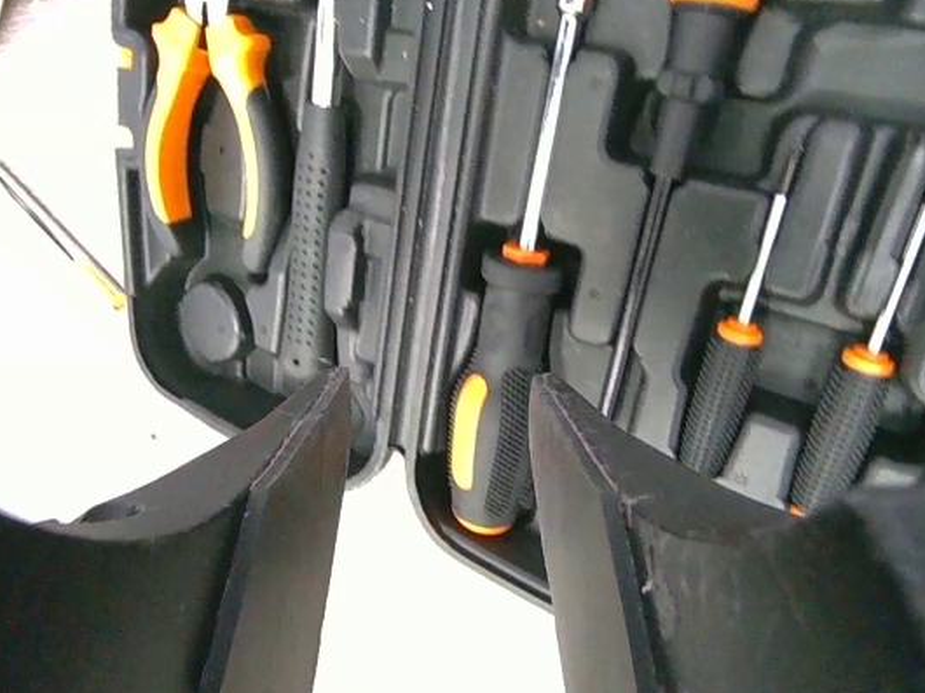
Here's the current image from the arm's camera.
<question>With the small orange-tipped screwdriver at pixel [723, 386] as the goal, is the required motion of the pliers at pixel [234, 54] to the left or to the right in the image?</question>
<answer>right</answer>
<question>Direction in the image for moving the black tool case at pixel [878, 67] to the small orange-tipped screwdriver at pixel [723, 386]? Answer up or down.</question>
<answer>down</answer>
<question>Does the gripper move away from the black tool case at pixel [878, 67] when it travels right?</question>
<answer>No</answer>
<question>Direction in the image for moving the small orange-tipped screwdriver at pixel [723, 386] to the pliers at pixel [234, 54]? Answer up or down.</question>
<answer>up</answer>
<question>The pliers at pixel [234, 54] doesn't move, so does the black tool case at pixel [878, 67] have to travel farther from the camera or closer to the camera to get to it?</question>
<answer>farther</answer>
